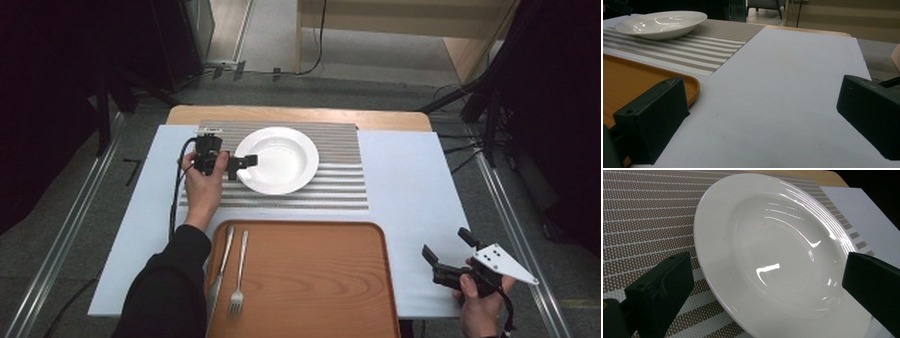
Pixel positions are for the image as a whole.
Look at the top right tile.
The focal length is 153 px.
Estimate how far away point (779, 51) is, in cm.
31.3
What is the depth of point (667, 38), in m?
0.357
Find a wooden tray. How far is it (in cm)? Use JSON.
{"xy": [624, 80], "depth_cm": 23.0}
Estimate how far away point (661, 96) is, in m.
0.066
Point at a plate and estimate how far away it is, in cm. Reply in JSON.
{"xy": [660, 23], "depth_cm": 44.3}
